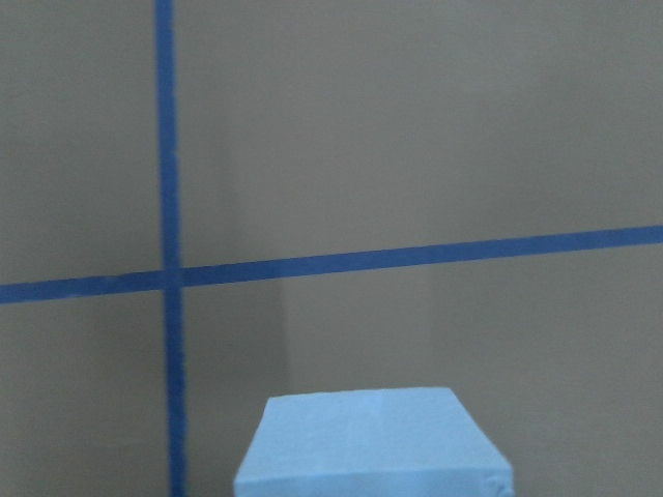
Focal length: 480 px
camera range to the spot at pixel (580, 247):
26.9 centimetres
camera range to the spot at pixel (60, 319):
25.2 centimetres
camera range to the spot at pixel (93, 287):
25.3 centimetres
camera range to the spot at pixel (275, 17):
26.7 centimetres
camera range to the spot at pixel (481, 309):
26.4 centimetres
